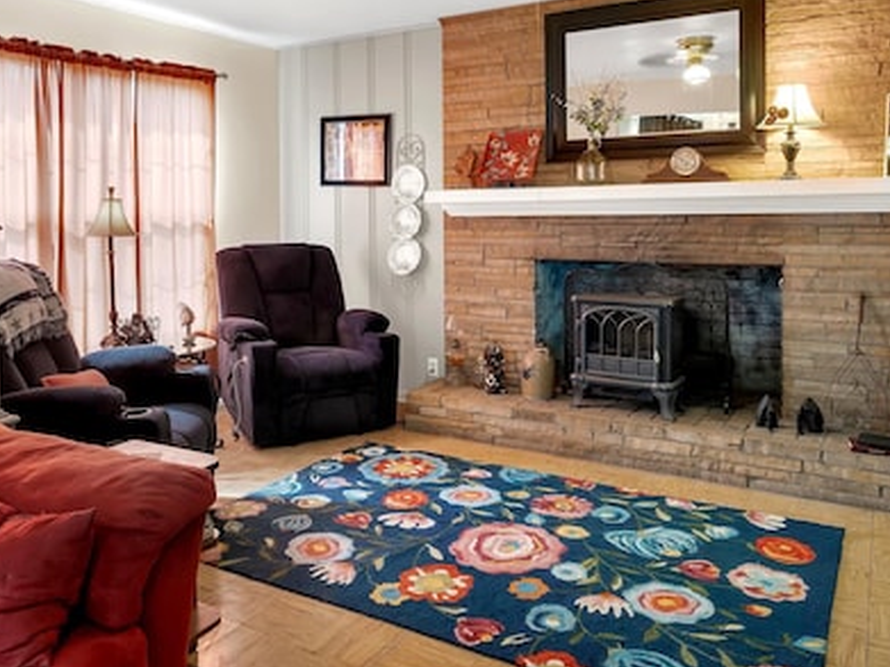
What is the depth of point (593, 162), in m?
4.352
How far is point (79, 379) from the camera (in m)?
3.202
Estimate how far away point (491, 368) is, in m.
4.664
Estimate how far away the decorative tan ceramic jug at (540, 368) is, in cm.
445.7
